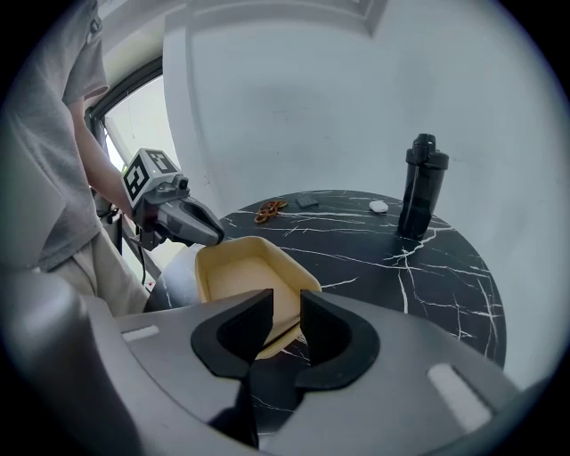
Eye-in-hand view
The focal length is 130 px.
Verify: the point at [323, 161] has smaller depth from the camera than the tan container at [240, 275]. no
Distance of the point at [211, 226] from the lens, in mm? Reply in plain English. Measured from the camera, the point at [211, 226] is 200 millimeters away.
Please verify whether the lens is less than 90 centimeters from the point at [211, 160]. yes
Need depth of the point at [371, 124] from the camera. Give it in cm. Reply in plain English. In this image, the depth of the point at [371, 124] is roughly 53.3 centimeters.
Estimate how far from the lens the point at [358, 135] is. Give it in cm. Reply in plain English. Relative to the camera, the point at [358, 135] sits at a depth of 55.7 centimeters.
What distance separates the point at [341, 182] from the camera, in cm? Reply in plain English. The range from the camera to the point at [341, 182] is 65.8 centimeters.
